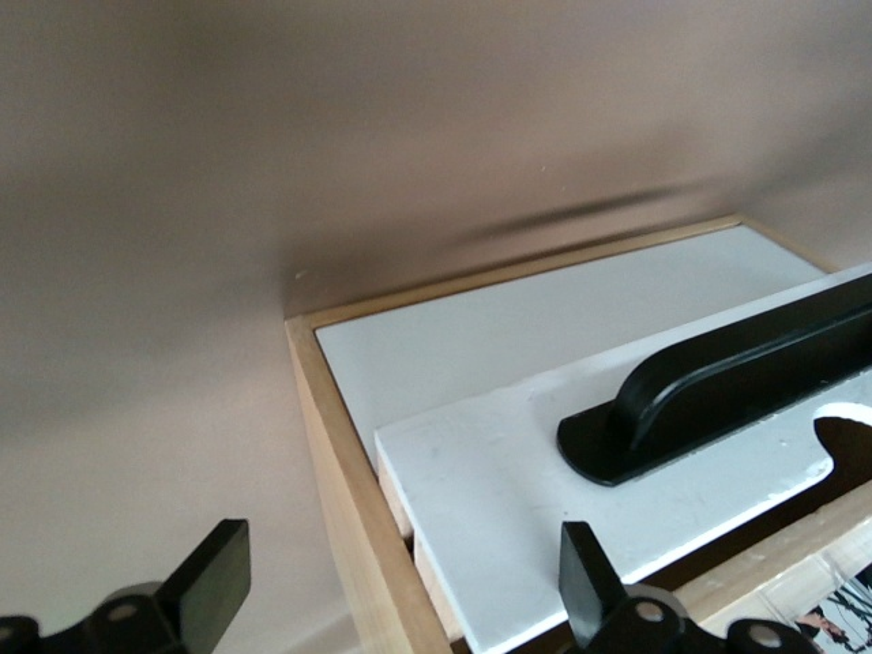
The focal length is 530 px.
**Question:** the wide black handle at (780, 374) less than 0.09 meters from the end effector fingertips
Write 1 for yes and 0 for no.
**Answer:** 0

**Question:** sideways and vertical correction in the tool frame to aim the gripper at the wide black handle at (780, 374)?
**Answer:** 0.144 meters right; 0.042 meters up

